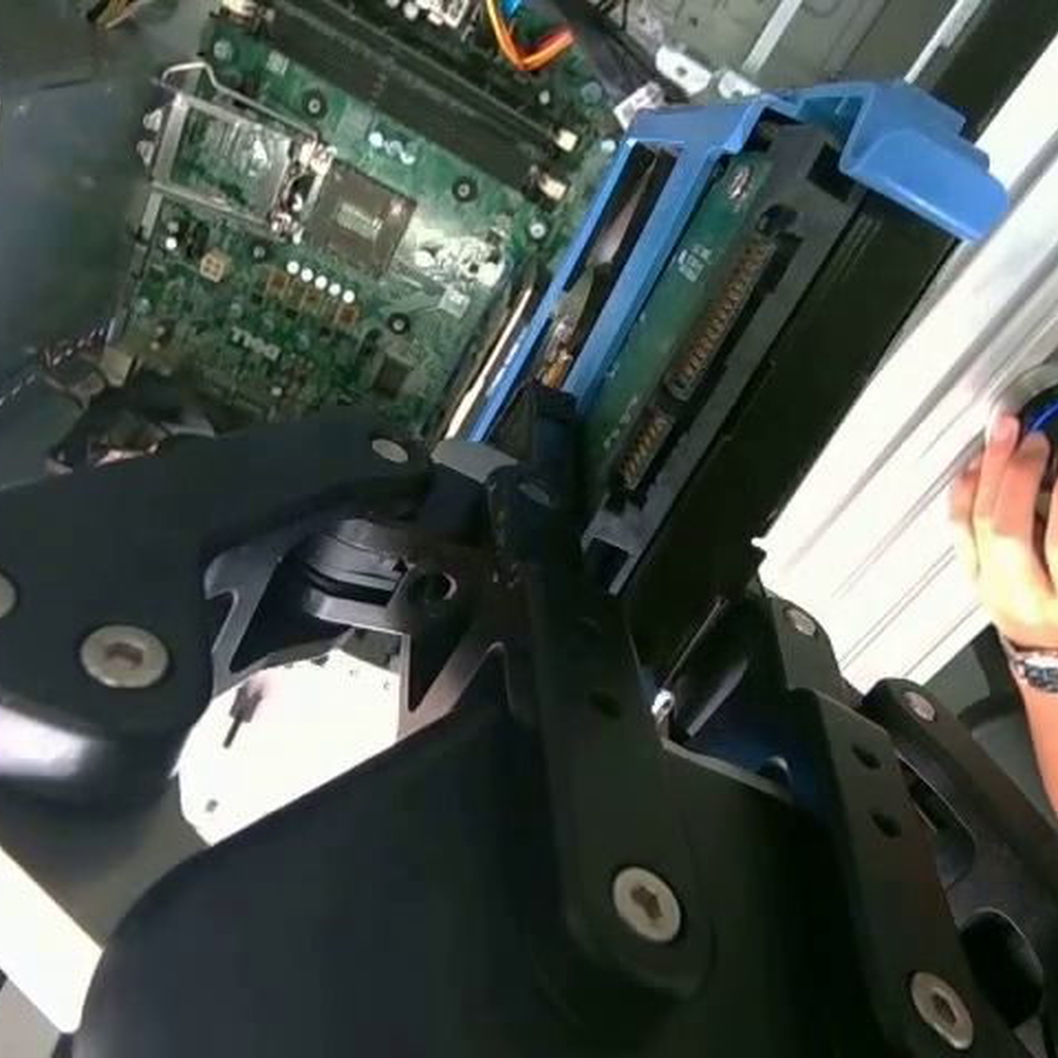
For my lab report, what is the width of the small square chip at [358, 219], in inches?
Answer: ~1.6 inches
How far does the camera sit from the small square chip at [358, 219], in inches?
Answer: ~16.2 inches
